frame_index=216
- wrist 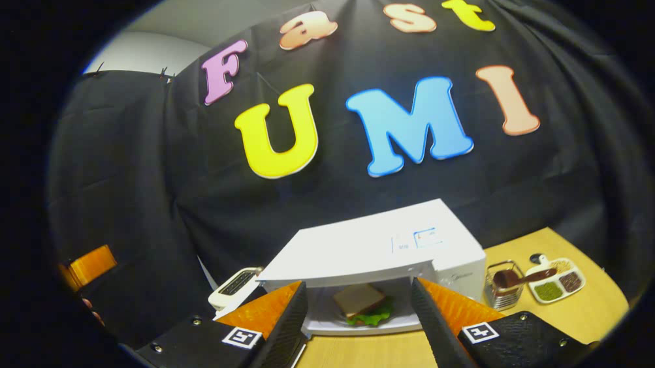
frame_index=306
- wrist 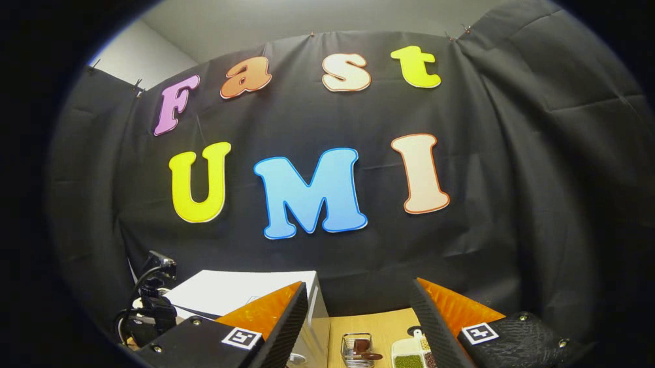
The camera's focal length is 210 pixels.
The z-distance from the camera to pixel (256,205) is sixty-four centimetres.
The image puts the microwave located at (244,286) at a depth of forty-five centimetres.
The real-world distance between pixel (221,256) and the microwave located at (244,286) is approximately twenty-four centimetres.
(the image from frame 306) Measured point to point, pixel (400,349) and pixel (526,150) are eighty-one centimetres apart.
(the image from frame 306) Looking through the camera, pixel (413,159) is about sixty-two centimetres away.
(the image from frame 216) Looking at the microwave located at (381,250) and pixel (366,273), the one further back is the microwave located at (381,250).
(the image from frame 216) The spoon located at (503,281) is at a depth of twenty-seven centimetres.
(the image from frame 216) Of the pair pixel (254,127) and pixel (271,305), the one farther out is pixel (254,127).
